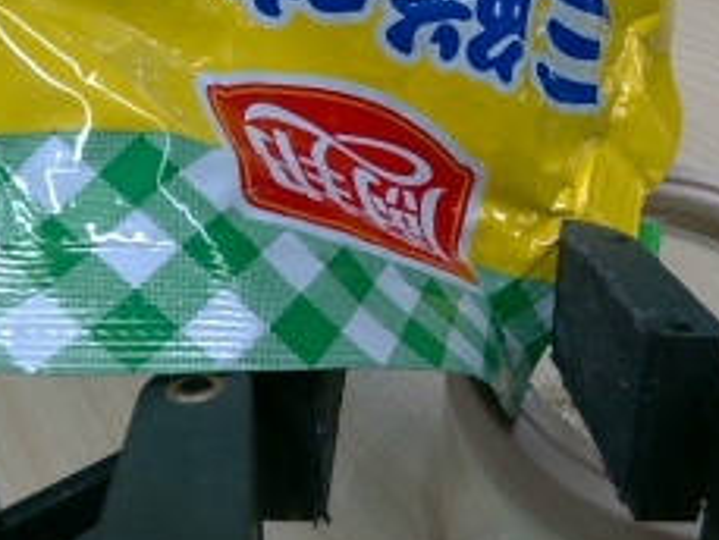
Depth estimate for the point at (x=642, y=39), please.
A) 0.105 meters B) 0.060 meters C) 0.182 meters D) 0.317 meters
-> A
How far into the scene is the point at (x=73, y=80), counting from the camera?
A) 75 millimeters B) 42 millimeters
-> A
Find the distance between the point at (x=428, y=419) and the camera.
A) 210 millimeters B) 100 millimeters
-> A
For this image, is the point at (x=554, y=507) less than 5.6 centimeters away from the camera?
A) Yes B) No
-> B
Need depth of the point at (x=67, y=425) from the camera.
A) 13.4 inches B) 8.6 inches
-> B
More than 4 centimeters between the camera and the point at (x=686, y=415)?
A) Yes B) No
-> A
